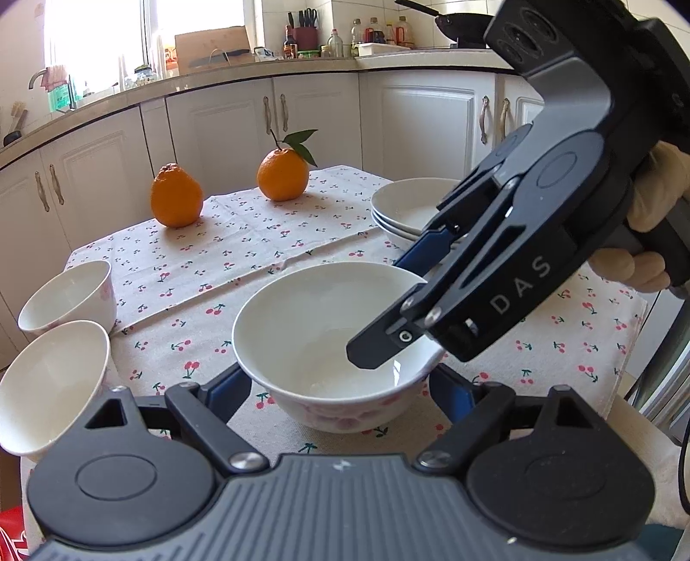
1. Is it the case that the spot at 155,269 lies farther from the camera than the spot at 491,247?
yes
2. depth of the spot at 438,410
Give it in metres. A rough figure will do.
approximately 0.17 m
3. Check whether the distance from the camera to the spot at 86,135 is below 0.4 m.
no
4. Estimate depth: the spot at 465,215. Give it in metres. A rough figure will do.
approximately 0.17 m
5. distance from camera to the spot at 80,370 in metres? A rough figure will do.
approximately 0.17 m
